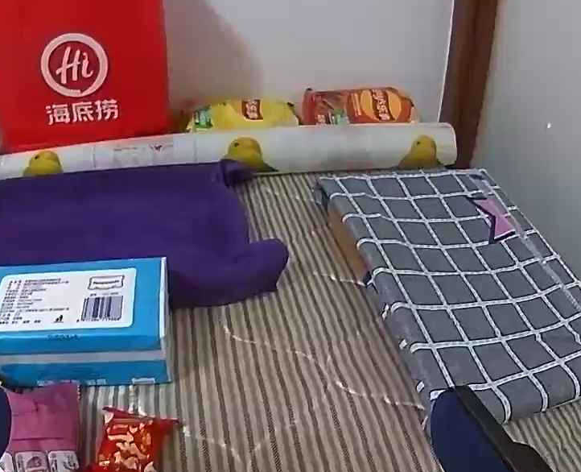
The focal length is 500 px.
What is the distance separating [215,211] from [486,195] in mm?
319

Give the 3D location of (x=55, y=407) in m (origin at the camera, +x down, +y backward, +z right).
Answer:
(0.115, -0.289, -0.153)

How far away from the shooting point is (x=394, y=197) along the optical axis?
1.793ft

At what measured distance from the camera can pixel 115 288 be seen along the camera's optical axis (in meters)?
0.355

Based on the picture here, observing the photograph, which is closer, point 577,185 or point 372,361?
point 372,361

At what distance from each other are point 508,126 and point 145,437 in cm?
67.2

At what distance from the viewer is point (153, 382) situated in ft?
1.162

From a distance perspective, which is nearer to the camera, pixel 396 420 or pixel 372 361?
pixel 396 420

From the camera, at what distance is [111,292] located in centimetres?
35.1

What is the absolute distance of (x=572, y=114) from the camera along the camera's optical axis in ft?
1.859

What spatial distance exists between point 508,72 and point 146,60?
0.525 m

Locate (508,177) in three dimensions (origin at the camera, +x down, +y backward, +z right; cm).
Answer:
(-9.1, -72.8, 34.6)

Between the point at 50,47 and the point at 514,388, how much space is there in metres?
0.597

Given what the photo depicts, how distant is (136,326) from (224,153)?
0.307 meters

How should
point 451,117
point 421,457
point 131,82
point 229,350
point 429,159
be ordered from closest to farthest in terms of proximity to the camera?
point 421,457 < point 229,350 < point 131,82 < point 429,159 < point 451,117

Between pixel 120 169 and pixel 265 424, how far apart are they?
36.1 cm

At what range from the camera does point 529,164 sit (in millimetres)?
672

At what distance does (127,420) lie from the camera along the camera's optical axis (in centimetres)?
30.3

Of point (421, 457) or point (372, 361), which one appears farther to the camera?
point (372, 361)

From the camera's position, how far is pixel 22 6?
474 millimetres

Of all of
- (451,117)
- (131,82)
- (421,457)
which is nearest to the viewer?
(421,457)

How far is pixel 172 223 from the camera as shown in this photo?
52.5 centimetres

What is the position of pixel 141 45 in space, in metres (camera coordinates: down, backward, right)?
(-0.229, -0.542, -0.172)
